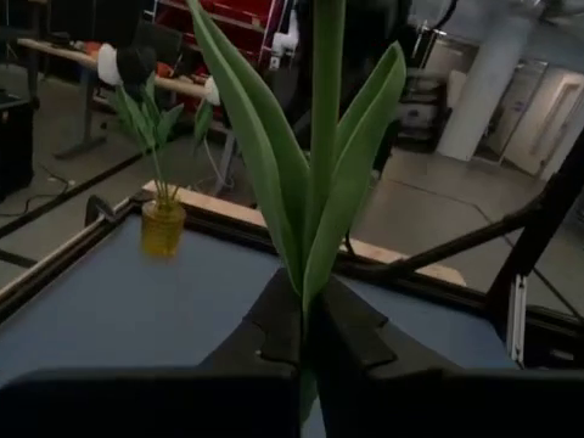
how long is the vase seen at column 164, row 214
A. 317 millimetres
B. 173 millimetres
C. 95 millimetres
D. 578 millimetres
C
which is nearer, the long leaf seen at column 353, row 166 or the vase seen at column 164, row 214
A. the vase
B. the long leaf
B
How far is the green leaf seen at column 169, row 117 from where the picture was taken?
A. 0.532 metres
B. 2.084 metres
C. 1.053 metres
A
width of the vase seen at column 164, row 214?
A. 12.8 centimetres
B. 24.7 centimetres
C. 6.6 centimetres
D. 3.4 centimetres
C
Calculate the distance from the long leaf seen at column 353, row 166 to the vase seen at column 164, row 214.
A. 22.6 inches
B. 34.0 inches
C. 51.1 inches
A
